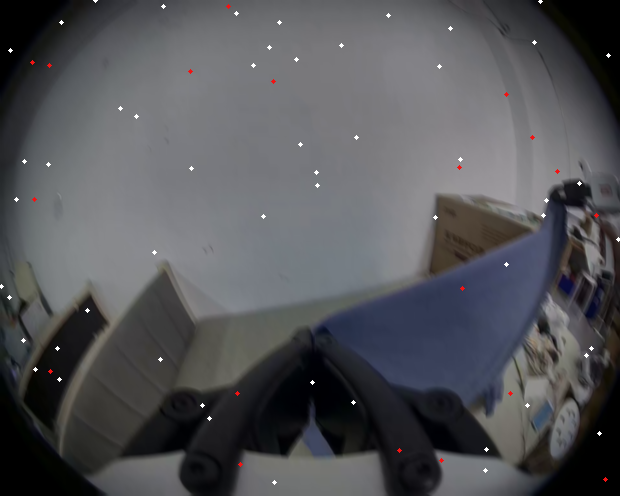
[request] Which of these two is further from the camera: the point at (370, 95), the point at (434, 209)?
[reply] the point at (434, 209)
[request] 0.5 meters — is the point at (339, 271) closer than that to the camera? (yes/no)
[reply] no
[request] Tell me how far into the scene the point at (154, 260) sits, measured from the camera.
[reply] 0.744 meters
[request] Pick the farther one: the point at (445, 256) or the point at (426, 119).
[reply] the point at (445, 256)
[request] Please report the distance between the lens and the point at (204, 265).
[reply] 0.809 meters
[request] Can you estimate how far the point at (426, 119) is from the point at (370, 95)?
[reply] 0.344 meters
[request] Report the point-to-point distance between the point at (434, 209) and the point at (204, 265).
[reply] 1.287 meters
